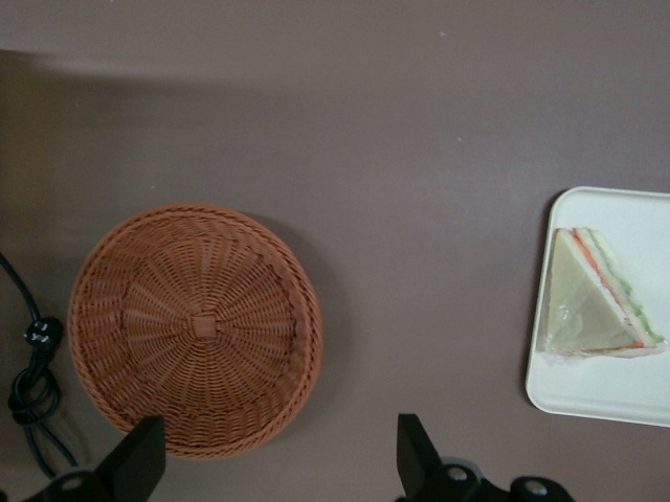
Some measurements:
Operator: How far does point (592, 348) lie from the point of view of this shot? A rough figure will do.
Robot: Maybe 45 centimetres.
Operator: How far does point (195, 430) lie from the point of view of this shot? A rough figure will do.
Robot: Maybe 47 centimetres.
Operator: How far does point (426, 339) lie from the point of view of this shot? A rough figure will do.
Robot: Maybe 49 centimetres.
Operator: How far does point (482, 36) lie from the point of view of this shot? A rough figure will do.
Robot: Maybe 46 centimetres.
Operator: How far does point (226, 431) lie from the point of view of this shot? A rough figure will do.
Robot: Maybe 47 centimetres.
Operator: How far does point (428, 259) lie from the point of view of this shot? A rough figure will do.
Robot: Maybe 48 centimetres.
